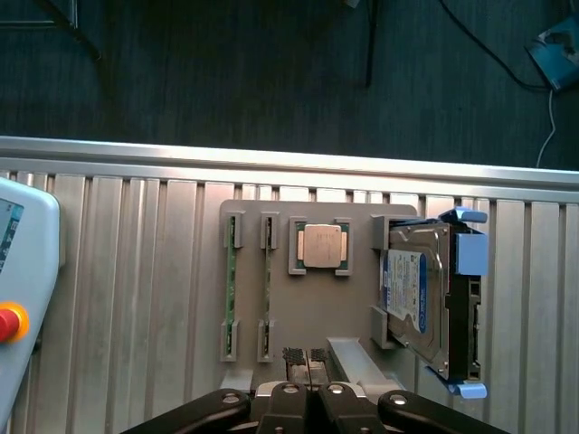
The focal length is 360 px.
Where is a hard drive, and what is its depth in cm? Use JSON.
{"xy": [431, 300], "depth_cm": 24.8}
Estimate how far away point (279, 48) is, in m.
1.269
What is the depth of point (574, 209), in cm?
39.5
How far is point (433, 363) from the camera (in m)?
0.242
